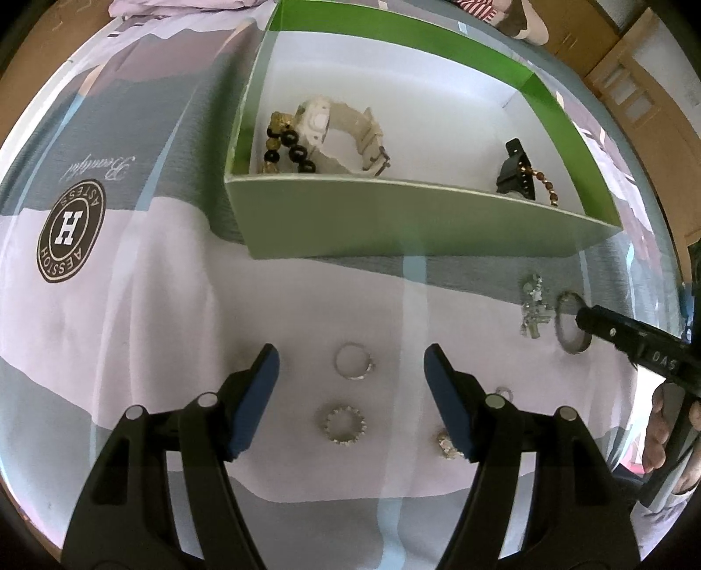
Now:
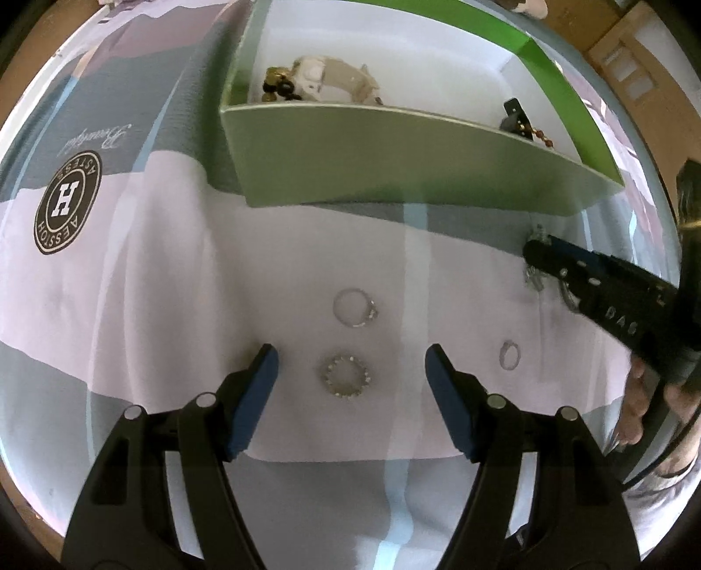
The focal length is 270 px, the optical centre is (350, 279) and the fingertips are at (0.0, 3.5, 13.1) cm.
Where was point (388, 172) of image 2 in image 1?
[388, 230]
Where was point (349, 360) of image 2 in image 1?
[347, 410]
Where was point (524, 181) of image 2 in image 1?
[522, 233]
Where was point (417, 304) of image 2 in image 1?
[414, 356]
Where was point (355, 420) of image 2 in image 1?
[351, 463]
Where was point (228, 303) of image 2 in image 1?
[230, 354]
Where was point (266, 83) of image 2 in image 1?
[270, 128]
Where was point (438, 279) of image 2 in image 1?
[435, 328]
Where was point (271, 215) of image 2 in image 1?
[273, 270]
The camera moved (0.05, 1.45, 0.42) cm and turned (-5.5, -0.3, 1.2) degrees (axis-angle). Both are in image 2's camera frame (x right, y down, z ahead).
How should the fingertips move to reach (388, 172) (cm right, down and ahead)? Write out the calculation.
Same point in image 1: (388, 230)
Lens distortion: too large to triangulate
Estimated depth ≈ 11.3 cm
Right of the camera ≈ 1.7 cm
Down from the camera ≈ -4.8 cm
Offset = (right, down, depth) - fingertips = (1.7, -4.8, 11.3) - (0.0, 3.5, 13.1) = (1.7, -8.3, -1.8) cm
Between the fingers? no
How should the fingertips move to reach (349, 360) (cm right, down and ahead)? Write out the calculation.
Same point in image 1: (347, 410)
Lens distortion: too large to triangulate
Estimated depth ≈ 12.6 cm
Right of the camera = (x - centre x) * depth / focal length = (349 - 350) * 12.6 / 270 = 0.0 cm
Down from the camera = (y - centre y) * depth / focal length = (360 - 279) * 12.6 / 270 = 3.8 cm
Offset = (right, down, depth) - fingertips = (0.0, 3.8, 12.6) - (0.0, 3.5, 13.1) = (0.0, 0.3, -0.5) cm
Between the fingers? yes
